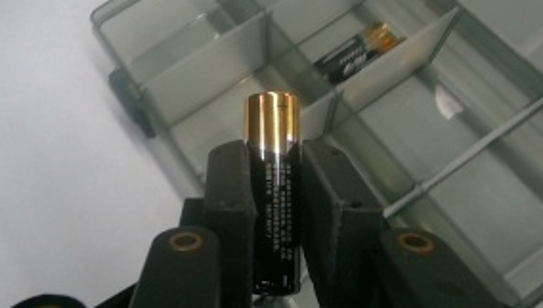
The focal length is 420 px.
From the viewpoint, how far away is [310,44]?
0.718ft

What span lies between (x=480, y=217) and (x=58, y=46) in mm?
232

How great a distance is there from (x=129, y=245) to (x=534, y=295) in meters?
0.16

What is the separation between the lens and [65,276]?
184mm

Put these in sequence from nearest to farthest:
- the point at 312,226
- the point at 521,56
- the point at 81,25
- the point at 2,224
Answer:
the point at 312,226
the point at 521,56
the point at 2,224
the point at 81,25

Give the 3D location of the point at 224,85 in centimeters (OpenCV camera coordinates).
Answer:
(-2.4, -3.4, 20.5)

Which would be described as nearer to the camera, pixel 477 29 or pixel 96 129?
pixel 477 29

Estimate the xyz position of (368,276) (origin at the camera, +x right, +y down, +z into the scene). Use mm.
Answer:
(17, 22, 76)

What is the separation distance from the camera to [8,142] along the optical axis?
20.7cm

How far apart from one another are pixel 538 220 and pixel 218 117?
0.15 metres

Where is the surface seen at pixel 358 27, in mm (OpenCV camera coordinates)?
(45, -66, 223)

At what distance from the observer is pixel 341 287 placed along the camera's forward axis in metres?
0.08

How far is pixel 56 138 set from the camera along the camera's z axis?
207mm

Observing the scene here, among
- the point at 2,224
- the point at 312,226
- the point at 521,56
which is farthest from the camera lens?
the point at 2,224

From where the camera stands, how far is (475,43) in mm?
185

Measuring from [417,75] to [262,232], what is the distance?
5.82 inches

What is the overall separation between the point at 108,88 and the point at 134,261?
3.66 inches

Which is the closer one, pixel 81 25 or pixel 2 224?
pixel 2 224

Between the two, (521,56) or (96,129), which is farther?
(96,129)

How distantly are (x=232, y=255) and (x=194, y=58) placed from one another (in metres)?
0.11

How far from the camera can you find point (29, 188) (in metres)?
0.20

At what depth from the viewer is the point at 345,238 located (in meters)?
0.08

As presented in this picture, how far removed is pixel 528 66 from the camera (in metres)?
0.17
